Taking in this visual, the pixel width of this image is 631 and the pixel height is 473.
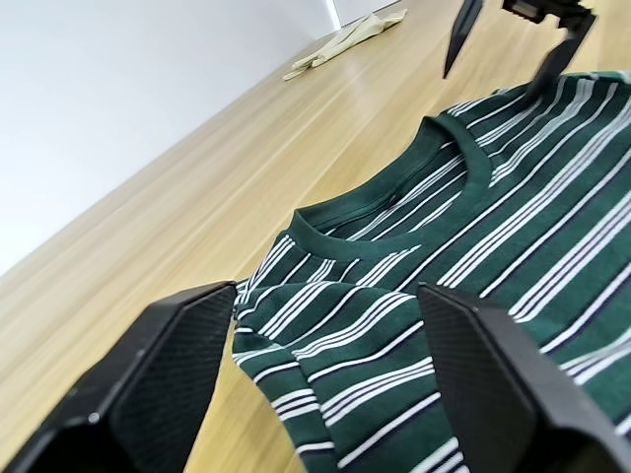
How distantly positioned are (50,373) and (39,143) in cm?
51.0

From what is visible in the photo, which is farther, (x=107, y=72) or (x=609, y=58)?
(x=107, y=72)

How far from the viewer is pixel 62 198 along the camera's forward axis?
1.968 ft

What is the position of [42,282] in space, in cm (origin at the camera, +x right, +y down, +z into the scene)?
(-42.1, 3.9, 45.1)

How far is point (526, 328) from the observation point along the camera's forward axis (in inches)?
5.25

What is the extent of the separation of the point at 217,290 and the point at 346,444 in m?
0.089

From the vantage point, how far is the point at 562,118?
0.214 metres

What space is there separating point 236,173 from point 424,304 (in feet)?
1.285

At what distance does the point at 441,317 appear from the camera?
0.262 ft

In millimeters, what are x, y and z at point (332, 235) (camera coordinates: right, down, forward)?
(10, -17, 237)

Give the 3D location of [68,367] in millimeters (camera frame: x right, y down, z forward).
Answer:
(-226, 99, 266)

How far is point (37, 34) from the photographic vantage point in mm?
513

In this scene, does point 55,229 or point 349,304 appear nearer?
point 349,304

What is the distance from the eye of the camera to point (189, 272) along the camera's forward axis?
11.50 inches

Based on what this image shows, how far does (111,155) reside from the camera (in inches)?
25.33

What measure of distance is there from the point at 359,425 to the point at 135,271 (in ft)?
1.049

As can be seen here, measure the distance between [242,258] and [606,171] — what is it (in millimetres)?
260

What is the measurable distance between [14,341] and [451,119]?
21.02 inches

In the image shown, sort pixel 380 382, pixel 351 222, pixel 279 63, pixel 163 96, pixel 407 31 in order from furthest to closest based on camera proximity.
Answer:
1. pixel 279 63
2. pixel 163 96
3. pixel 407 31
4. pixel 351 222
5. pixel 380 382

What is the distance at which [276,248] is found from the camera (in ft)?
0.813

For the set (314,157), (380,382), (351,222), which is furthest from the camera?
(314,157)

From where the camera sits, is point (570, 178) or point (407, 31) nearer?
point (570, 178)

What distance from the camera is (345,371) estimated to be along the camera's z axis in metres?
0.150
